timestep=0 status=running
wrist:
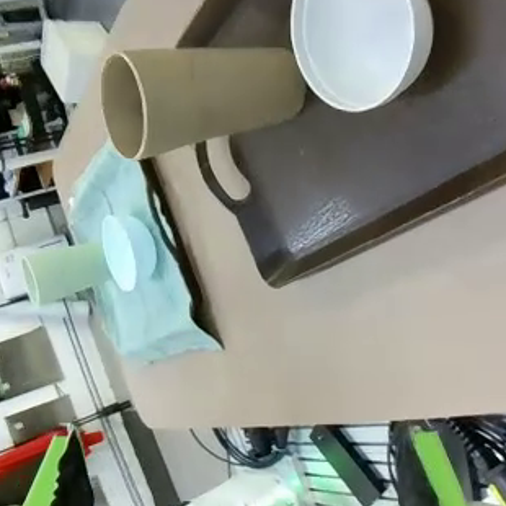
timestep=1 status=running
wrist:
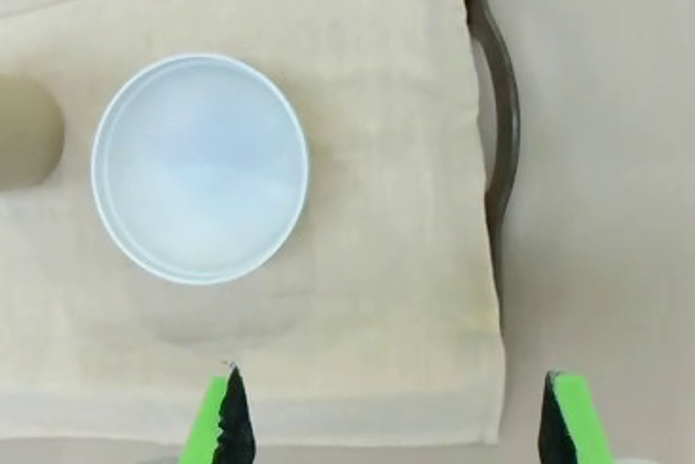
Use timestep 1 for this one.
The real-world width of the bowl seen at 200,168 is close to 118 mm.
